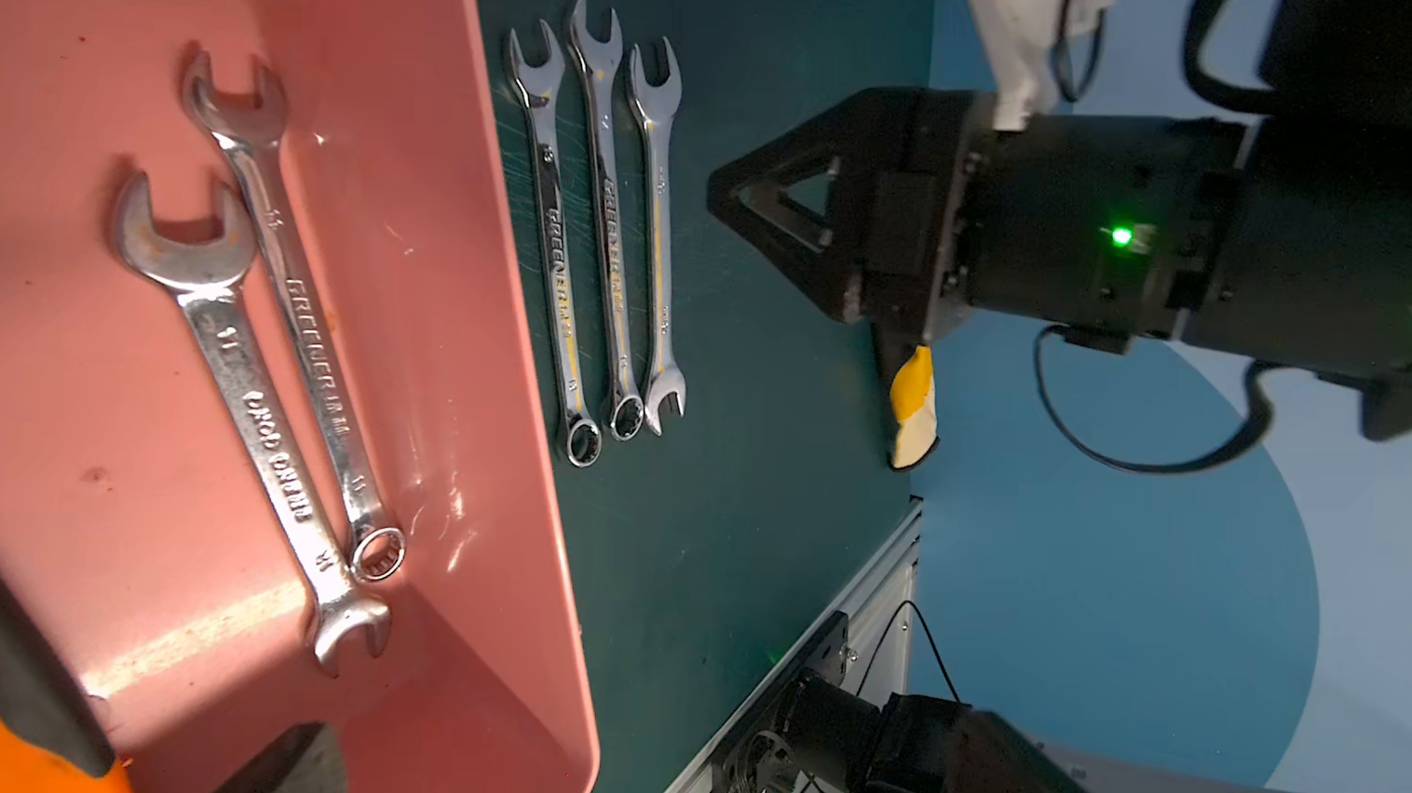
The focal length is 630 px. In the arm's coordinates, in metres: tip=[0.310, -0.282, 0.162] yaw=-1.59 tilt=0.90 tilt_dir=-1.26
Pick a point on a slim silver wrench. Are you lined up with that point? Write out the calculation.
Slim silver wrench: at (601, 55)
Spot straight below the gripper: (285, 459)
Offset right in the image ≈ 0.132 m
Offset up in the image ≈ 0.124 m
Image right, in the arm's axes = (cos(yaw), sin(yaw)) = (cos(-1.59), sin(-1.59)) = (-0.019, -1.000)
Image up, in the arm's axes = (-sin(yaw), cos(yaw)) = (1.000, -0.019)
Move = offset right · image right + offset up · image up = 0.132 · (-0.019, -1.000) + 0.124 · (1.000, -0.019) = (0.121, -0.134) m
Goal = tip + move = (0.310, -0.282) + (0.121, -0.134) = (0.431, -0.416) m
Distance to move = √(0.121² + (-0.134)²) = 0.181 m
Lined up (within 0.02 m)? 0.181 ≥ 0.02, so no
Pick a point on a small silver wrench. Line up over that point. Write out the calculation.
Small silver wrench: at (539, 82)
Spot straight below the gripper: (285, 459)
Offset right in the image ≈ 0.100 m
Offset up in the image ≈ 0.110 m
Image right, in the arm's axes = (cos(yaw), sin(yaw)) = (cos(-1.59), sin(-1.59)) = (-0.019, -1.000)
Image up, in the arm's axes = (-sin(yaw), cos(yaw)) = (1.000, -0.019)
Move = offset right · image right + offset up · image up = 0.100 · (-0.019, -1.000) + 0.110 · (1.000, -0.019) = (0.108, -0.102) m
Goal = tip + move = (0.310, -0.282) + (0.108, -0.102) = (0.418, -0.384) m
Distance to move = √(0.108² + (-0.102)²) = 0.149 m
Lined up before moving (within 0.02 m)? 0.149 ≥ 0.02, so no
